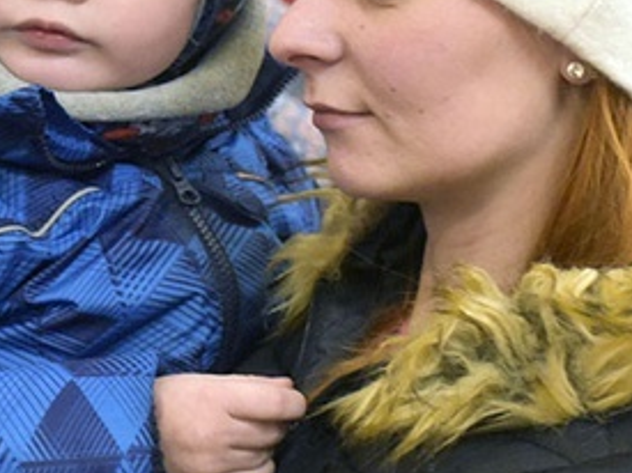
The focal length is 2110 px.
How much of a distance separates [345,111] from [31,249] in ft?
0.91

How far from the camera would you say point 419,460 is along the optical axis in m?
1.38

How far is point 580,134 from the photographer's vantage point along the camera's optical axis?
1.48 meters

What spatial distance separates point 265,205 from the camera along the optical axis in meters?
1.76

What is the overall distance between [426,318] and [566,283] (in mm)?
188

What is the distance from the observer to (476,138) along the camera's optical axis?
144cm

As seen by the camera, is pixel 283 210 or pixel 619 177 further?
pixel 283 210

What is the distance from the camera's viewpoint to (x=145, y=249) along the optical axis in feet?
5.33

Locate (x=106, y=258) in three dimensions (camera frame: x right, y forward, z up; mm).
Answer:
(-159, 1605, -17)

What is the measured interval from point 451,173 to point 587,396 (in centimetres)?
19

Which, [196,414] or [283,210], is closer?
[196,414]

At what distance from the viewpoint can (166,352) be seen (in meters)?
1.61

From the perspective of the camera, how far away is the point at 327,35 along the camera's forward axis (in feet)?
4.71

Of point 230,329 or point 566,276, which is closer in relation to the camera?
point 566,276

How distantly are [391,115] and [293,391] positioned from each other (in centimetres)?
20

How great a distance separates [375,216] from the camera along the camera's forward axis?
162cm

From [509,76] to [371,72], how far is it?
0.09 m

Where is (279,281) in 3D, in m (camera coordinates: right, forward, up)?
(-0.03, 1.64, -0.03)

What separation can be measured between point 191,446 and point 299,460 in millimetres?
75

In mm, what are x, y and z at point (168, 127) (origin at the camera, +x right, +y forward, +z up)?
(-116, 1668, 86)

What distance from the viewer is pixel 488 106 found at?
144cm
